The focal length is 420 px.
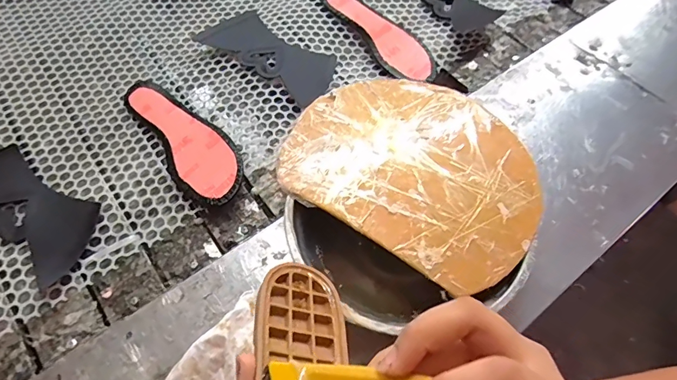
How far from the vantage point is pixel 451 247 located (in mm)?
361

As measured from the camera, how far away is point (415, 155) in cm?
40.7

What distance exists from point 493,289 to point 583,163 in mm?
236

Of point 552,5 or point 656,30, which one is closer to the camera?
point 656,30

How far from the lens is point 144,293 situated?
435 millimetres

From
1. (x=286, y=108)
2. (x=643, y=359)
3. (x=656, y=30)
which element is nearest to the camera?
(x=286, y=108)

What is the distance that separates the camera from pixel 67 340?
411mm

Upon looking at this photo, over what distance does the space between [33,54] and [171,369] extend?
507mm

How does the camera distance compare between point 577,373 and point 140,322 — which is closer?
point 140,322

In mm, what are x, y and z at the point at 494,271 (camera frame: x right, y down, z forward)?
(130, 68, 352)

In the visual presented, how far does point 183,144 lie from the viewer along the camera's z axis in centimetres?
50.6

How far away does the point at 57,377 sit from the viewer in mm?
367

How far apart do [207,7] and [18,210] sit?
395 millimetres

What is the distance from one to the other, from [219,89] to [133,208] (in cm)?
19.1

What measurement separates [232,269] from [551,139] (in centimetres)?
39.3

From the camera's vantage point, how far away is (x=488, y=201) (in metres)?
0.382

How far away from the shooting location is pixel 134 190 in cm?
49.0

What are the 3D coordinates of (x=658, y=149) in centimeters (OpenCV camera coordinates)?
(37.9, -4.8, 49.9)

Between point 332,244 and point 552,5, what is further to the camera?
point 552,5

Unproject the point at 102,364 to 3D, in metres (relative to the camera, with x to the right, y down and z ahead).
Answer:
(-0.210, 0.155, 0.374)

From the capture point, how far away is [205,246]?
464mm

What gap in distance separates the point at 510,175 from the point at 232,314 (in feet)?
0.936

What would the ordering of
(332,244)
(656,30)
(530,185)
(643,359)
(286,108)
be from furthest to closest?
(643,359)
(656,30)
(286,108)
(332,244)
(530,185)
